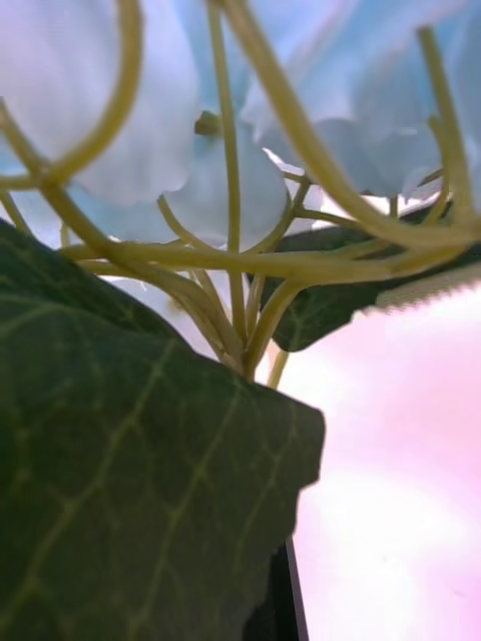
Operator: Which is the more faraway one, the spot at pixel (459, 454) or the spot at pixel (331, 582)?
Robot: spot at pixel (331, 582)
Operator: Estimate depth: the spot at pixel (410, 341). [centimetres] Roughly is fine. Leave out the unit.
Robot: 20
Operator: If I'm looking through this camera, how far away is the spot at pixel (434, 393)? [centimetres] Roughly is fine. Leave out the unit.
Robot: 19
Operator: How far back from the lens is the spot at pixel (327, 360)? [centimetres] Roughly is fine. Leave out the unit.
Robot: 22
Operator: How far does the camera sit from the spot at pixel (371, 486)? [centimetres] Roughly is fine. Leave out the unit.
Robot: 21
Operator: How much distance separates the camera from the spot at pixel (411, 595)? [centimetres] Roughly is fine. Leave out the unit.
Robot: 20
